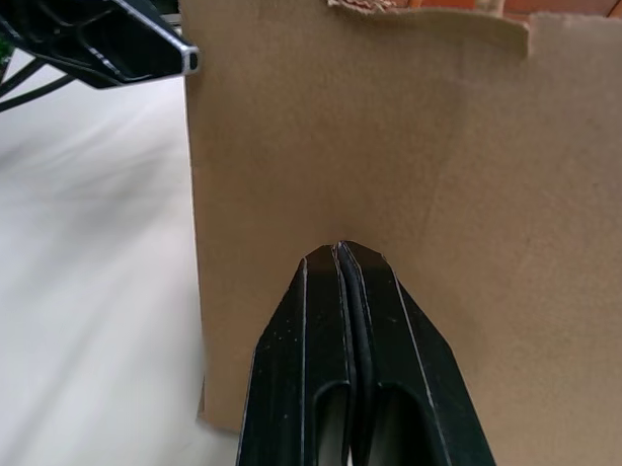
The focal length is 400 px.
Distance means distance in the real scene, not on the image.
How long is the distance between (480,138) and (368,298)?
39 mm

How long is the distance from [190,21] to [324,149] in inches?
1.64

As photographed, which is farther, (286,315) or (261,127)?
(261,127)

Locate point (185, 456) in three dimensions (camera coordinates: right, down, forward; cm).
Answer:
(-4.9, 8.7, 15.3)

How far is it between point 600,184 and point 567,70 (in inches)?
0.91

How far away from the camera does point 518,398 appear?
106 millimetres

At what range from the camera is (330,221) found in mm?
96

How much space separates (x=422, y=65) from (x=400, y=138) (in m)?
0.015

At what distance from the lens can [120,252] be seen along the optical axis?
225 millimetres

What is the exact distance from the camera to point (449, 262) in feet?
0.299

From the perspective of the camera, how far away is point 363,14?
0.076 m

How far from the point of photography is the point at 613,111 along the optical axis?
0.230 ft

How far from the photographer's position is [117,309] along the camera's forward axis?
198 mm

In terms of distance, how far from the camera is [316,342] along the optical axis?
61 millimetres

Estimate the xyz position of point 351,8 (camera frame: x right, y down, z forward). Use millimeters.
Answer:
(8, -43, 76)

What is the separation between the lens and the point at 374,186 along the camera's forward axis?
0.295 ft

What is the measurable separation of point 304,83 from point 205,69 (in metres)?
0.024

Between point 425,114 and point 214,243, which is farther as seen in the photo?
point 214,243

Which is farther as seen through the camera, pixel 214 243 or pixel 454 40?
pixel 214 243

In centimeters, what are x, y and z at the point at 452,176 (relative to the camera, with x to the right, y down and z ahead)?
(2.9, -1.2, 8.3)
